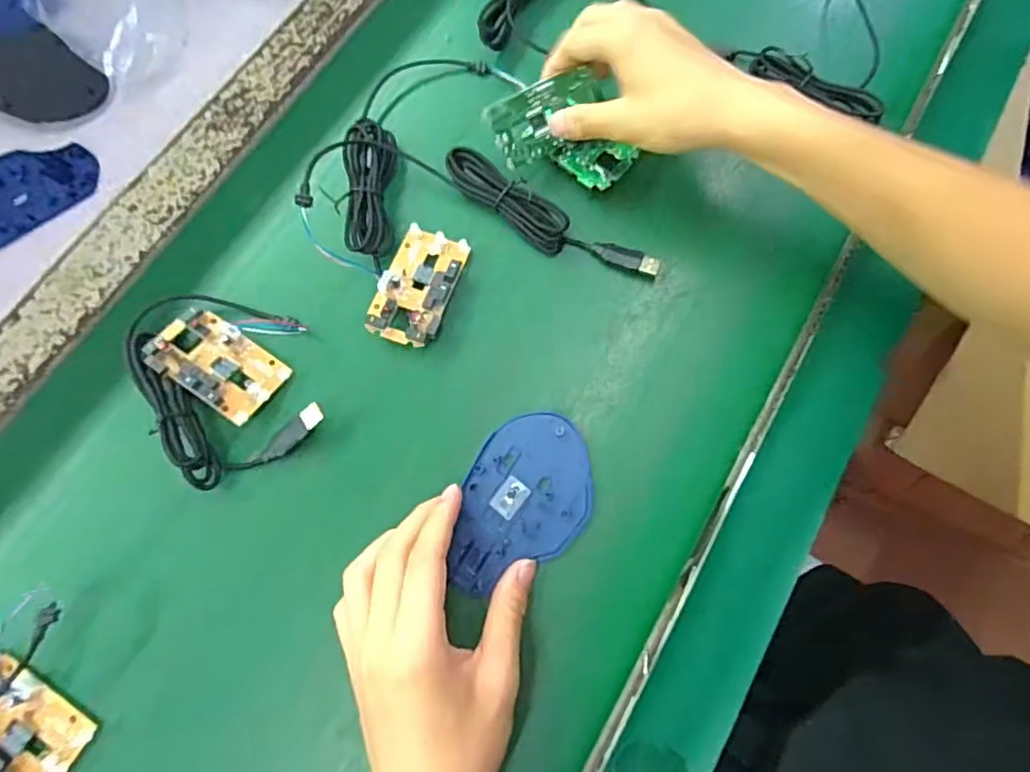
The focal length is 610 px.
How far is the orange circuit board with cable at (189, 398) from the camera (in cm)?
37.5
